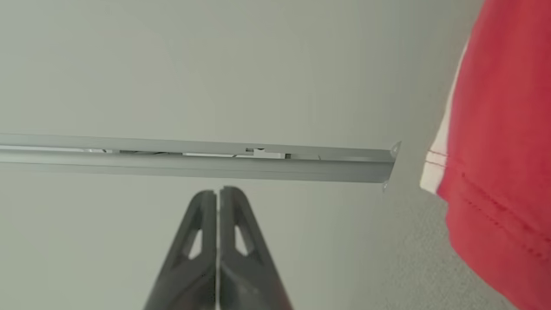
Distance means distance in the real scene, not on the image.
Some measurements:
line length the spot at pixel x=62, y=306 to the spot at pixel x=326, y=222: 27.4 in
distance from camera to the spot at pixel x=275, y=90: 28.1 in
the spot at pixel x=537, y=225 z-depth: 4.9 in
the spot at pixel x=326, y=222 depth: 34.2 in
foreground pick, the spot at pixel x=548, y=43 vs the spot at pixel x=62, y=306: the spot at pixel x=548, y=43
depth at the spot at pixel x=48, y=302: 39.2 in
